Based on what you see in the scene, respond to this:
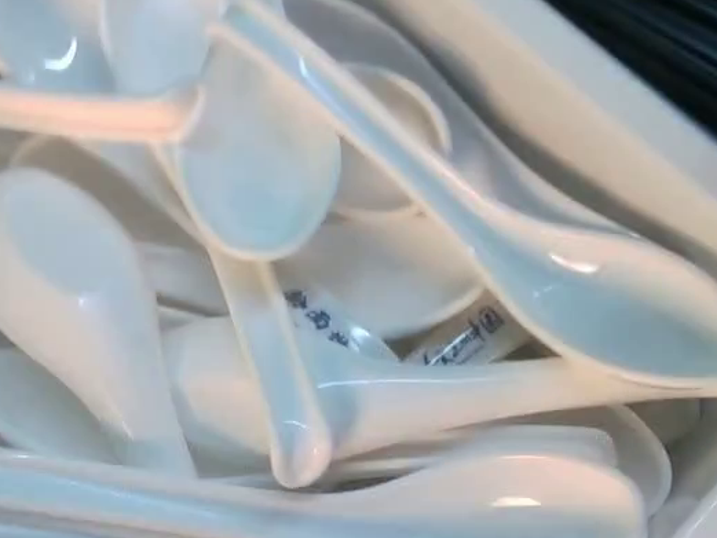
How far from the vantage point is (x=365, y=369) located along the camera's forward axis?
1.015ft

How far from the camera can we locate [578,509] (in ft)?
0.921

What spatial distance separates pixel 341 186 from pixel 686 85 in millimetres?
137

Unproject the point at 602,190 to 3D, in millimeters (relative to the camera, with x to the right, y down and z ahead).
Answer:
(64, -21, 323)

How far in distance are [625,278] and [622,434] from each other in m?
0.039

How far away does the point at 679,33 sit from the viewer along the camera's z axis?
1.329 ft

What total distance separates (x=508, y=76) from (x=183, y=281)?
0.100 m

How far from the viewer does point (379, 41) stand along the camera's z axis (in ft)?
1.107

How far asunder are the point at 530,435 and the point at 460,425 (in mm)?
18

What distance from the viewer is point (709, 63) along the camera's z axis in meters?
0.402

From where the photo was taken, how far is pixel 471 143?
0.325 meters

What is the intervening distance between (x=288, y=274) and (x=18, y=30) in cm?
9.2

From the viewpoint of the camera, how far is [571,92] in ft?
1.045

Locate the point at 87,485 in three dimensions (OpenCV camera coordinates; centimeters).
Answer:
(-6.2, 5.0, 29.7)

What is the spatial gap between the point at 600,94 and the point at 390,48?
0.193 feet

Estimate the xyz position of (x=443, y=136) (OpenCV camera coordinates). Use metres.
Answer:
(0.022, -0.034, 0.323)

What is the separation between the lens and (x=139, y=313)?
318mm

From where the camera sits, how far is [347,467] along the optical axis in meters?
0.305
